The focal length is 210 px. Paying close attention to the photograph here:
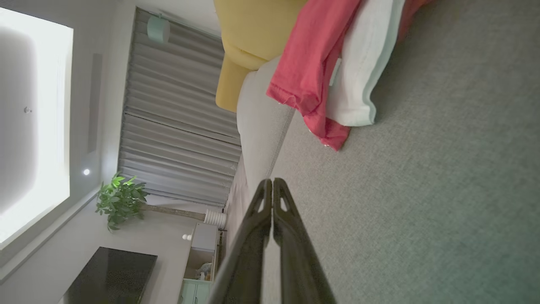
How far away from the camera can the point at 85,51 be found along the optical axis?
8.247 feet

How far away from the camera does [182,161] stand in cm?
389.5

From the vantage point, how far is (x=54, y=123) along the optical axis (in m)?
2.323

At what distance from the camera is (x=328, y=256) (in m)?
0.191

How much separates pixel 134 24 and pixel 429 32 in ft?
13.318

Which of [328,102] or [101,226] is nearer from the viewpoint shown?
[328,102]

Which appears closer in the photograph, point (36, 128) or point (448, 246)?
point (448, 246)

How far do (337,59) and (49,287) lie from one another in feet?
10.760

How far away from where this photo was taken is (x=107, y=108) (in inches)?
127.81

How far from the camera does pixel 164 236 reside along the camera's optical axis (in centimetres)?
316.5

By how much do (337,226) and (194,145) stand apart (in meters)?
3.938

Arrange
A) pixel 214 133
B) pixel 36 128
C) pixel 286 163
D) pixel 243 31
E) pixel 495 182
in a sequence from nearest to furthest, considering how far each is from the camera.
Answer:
1. pixel 495 182
2. pixel 286 163
3. pixel 243 31
4. pixel 36 128
5. pixel 214 133

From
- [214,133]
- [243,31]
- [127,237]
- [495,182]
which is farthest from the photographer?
[214,133]

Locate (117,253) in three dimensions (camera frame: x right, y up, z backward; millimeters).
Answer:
(-1925, -1063, -2575)

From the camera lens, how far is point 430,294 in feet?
0.366

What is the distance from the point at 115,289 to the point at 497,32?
10.092 ft

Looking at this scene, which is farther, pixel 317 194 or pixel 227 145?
pixel 227 145

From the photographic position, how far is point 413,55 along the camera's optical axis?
15.4 centimetres

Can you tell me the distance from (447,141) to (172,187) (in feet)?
14.521

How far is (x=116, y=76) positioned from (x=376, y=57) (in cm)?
405.2

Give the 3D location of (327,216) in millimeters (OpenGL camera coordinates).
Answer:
(56, -47, -205)

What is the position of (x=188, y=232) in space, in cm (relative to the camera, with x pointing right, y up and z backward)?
(-133.6, -104.1, -338.2)

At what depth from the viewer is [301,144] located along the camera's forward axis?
0.306 meters
